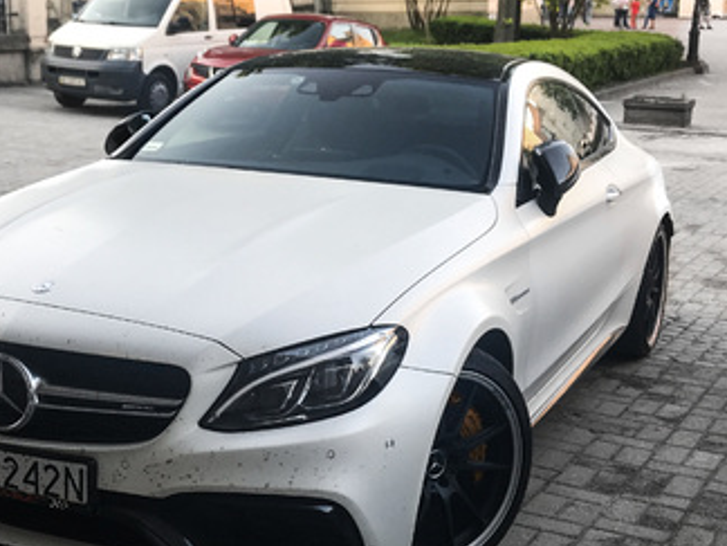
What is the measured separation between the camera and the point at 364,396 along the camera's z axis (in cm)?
329

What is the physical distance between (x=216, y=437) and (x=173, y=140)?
2.15m

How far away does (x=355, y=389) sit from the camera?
3.29 meters

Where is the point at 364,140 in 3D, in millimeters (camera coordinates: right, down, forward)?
(3, -527, 4763)

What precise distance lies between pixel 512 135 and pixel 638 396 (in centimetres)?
173

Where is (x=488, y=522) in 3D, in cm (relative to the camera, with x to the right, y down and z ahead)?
(40, 80, 394)

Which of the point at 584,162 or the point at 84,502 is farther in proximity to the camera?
the point at 584,162

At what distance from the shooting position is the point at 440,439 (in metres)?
3.68

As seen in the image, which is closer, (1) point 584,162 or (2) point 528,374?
(2) point 528,374

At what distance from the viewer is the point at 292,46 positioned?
674 inches

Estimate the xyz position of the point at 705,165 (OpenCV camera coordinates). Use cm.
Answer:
(390, -124, 1417)

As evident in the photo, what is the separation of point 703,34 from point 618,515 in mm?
43833

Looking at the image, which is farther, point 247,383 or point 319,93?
point 319,93

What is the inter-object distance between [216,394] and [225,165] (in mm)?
1719

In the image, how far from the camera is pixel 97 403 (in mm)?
3219

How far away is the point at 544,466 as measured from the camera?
4894 mm

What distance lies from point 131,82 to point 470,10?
24.1m

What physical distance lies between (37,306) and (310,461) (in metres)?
0.91

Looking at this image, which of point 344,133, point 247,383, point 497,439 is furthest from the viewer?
point 344,133

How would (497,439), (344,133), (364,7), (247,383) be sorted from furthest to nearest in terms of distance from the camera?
(364,7) > (344,133) > (497,439) > (247,383)

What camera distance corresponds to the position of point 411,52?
5490 millimetres

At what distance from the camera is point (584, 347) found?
5.18 m

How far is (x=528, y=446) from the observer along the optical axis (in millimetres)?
3988
